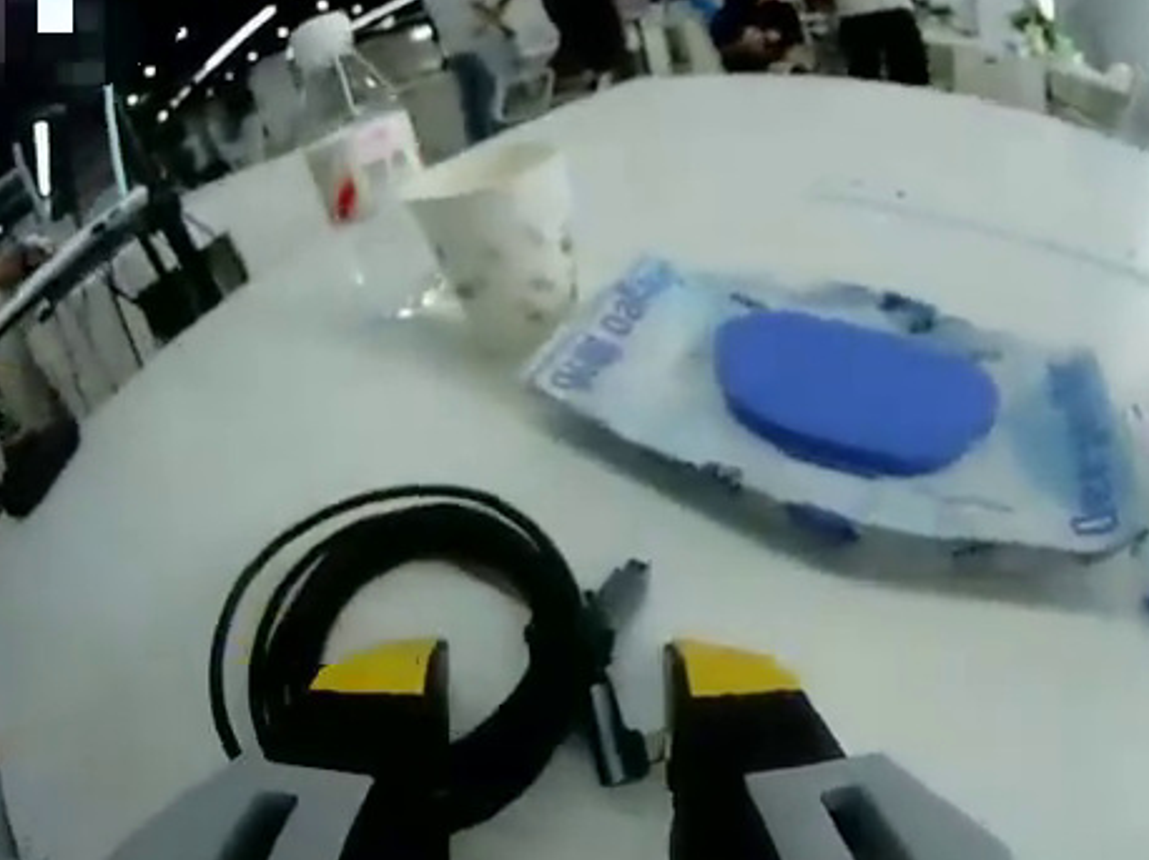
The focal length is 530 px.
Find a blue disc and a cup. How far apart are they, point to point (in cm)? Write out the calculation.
Blue disc: pixel (859, 399), depth: about 15.0 cm
Cup: pixel (492, 209), depth: about 18.9 cm
Difference across the image: about 14.0 cm
Depth difference = 18.9 - 15.0 = 3.9 cm
Distance = sqrt(difference across the image^2 + depth difference^2) = sqrt(14.0^2 + 3.9^2) = 14.5 cm
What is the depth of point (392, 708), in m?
0.08
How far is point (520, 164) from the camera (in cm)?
22.1
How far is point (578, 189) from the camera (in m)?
0.40
